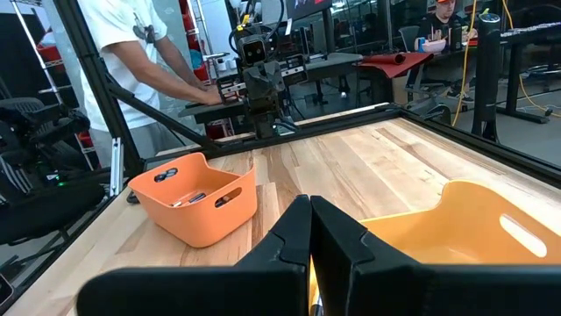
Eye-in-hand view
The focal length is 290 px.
Which is nearer to us in this shot, pixel (348, 17) or pixel (293, 132)?
=> Looks like pixel (293, 132).
Which is nearer to us in this shot, pixel (373, 17) or pixel (28, 283)?
=> Looks like pixel (28, 283).
Which is nearer to us in this shot, pixel (437, 128) or pixel (531, 52)?
=> Looks like pixel (437, 128).
I want to know how far pixel (373, 17) is from pixel (511, 58).
=> Best guess: 1.57 m.
does pixel (511, 58) sit further than 4 m away from the lens
=> nope
Based on this photo, what's the distance between pixel (28, 283) and pixel (437, 128)?
=> Somewhere around 0.77 m.
How far would I have to move to get from pixel (293, 132) to pixel (531, 52) in a straight line?
=> Estimated: 4.26 m.
